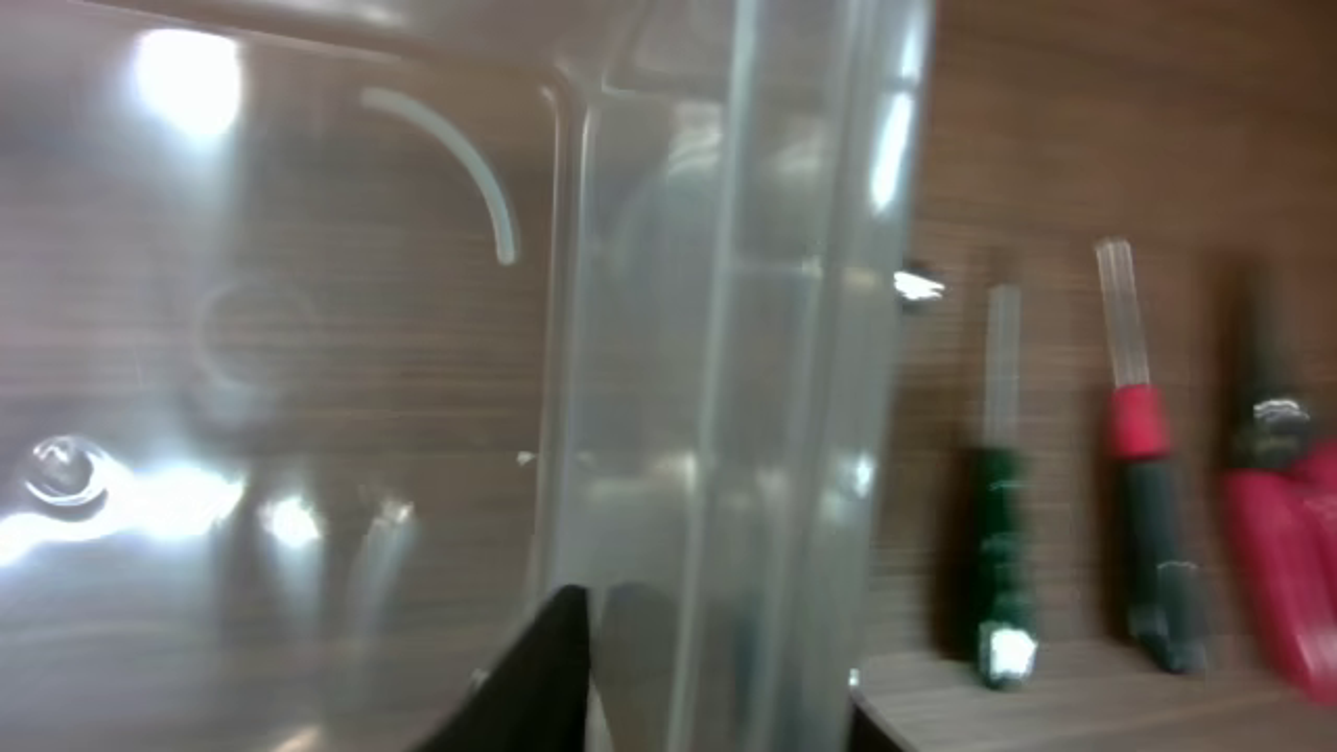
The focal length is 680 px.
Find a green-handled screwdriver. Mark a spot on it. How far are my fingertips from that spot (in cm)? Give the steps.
Where the fingertips would meet: at (665, 617), depth ≈ 9.5 cm
Green-handled screwdriver: at (999, 619), depth ≈ 20.1 cm
Ahead = object depth − fingertip depth = 20.1 − 9.5 = 10.6 cm
Right of the fingertips ≈ 9.8 cm
Down from the fingertips ≈ 3.8 cm
Total distance = √(ahead² + right² + down²) = √(10.6² + 9.8² + 3.8²) = 14.9 cm
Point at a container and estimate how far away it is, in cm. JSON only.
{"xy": [452, 253], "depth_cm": 16.7}
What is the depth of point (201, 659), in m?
0.151
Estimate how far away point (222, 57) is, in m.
0.152
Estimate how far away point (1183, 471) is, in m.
0.243
